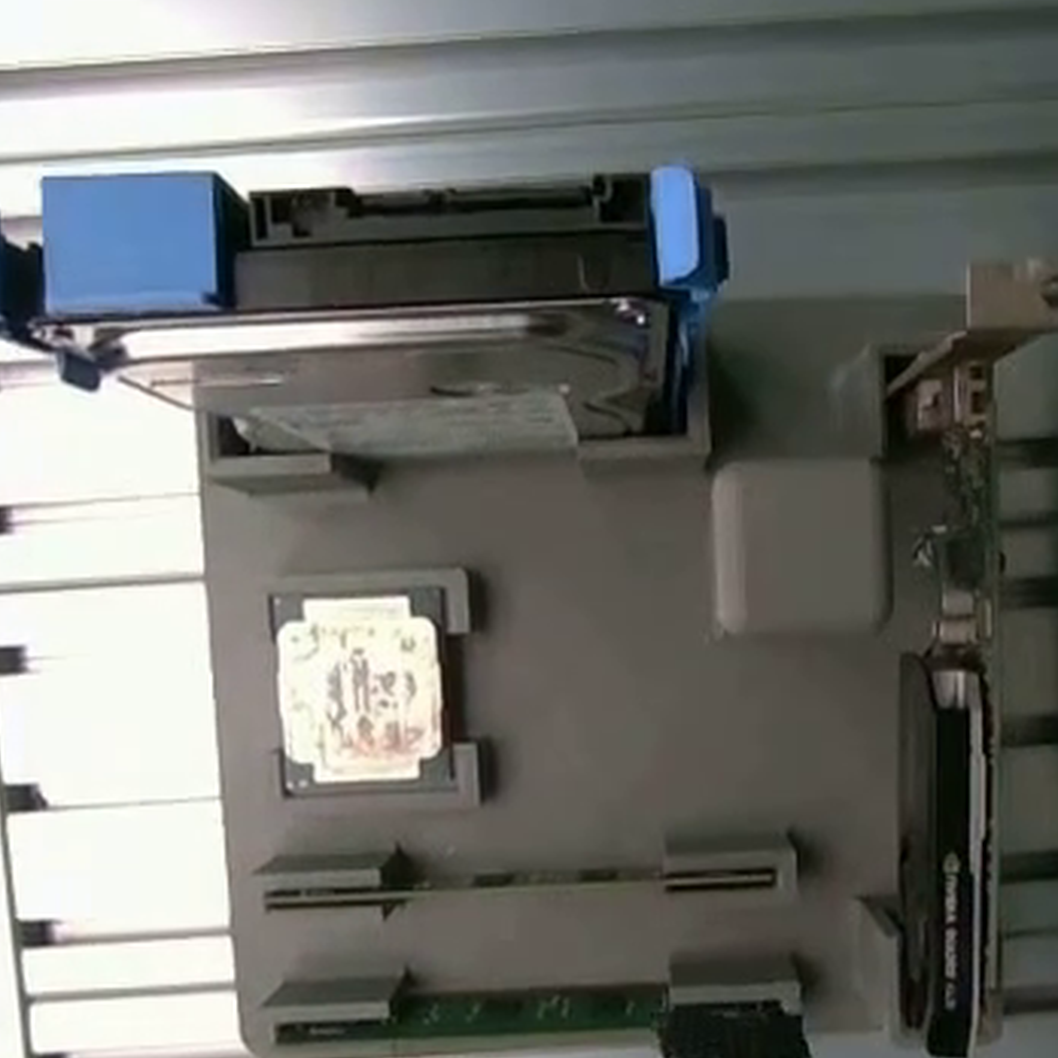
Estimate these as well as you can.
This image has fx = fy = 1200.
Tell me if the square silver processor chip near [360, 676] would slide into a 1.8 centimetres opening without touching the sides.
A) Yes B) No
B) No
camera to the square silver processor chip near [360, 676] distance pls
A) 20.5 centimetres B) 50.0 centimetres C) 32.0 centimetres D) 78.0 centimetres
C) 32.0 centimetres
